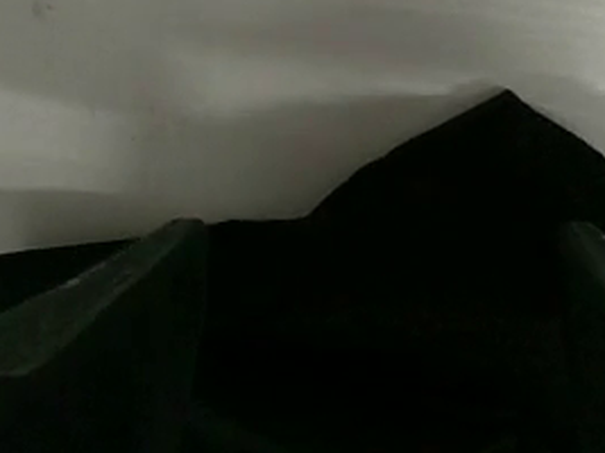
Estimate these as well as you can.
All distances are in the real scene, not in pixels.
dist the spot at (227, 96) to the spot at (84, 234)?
approximately 1.8 inches
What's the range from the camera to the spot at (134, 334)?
approximately 4.6 inches
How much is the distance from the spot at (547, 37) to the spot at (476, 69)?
approximately 0.5 inches
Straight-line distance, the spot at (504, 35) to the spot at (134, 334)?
approximately 3.1 inches
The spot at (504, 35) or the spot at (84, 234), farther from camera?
the spot at (84, 234)
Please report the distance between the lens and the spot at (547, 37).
approximately 5.8 inches
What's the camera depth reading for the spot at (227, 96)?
approximately 6.4 inches
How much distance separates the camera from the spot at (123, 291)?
approximately 4.5 inches
